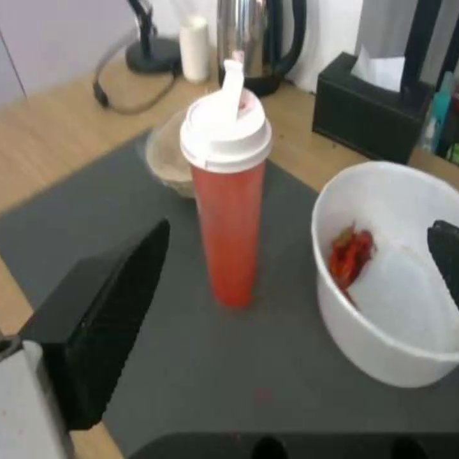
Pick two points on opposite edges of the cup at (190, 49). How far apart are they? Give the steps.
Real size: about 6.7 cm
Opposite edges: (180, 50), (209, 48)
Size in the image = sqrt((209 - 180)^2 + (50 - 48)^2) = 29 px
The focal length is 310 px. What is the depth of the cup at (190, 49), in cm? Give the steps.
Distance from the camera = focal length * real size / size in the image = 310 * 6.7 / 29 = 71.6 cm
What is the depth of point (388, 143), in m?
0.596
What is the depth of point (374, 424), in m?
0.335
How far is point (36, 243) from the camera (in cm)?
44.3
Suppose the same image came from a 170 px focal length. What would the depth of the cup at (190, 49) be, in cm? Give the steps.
Distance from the camera = focal length * real size / size in the image = 170 * 6.7 / 29 = 39.3 cm
